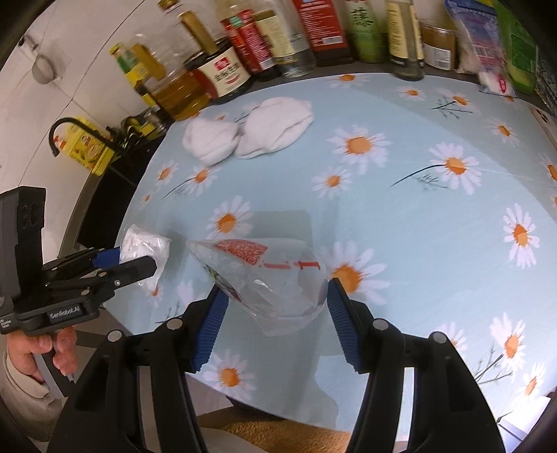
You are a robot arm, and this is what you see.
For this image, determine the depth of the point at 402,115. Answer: approx. 0.189 m
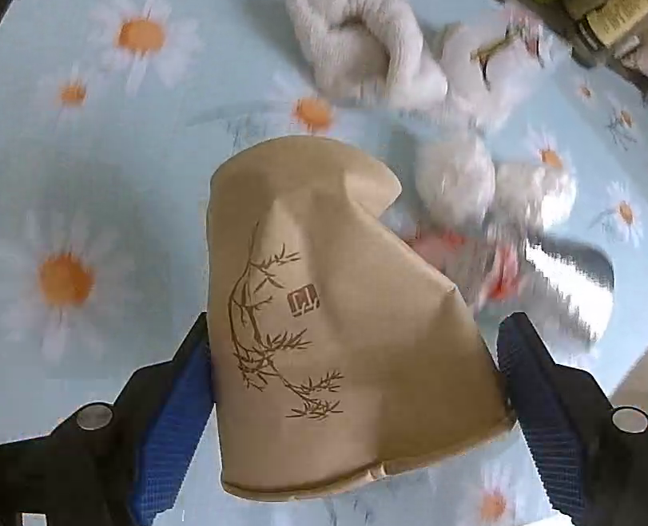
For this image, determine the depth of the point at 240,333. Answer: approx. 0.103 m
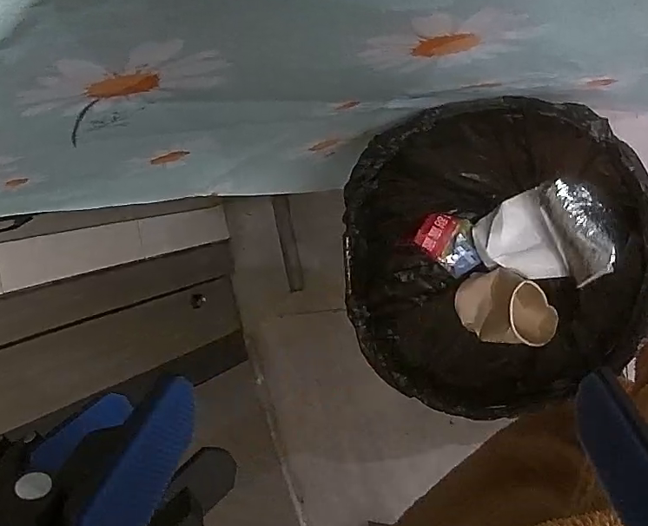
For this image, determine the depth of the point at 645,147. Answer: approx. 0.701 m
